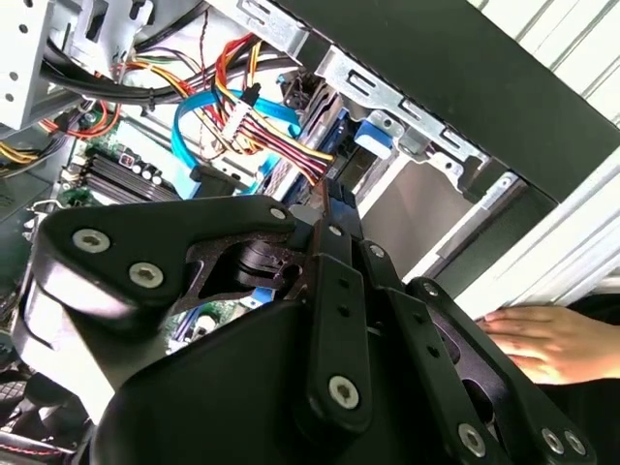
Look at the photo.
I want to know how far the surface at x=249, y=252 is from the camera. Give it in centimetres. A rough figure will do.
11

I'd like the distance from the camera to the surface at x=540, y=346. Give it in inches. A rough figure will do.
16

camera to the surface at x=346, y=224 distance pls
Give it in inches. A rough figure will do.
6

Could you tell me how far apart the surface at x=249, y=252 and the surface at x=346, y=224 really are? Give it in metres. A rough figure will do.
0.04

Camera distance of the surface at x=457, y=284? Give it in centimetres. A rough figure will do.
19

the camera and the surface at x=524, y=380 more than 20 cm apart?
No.

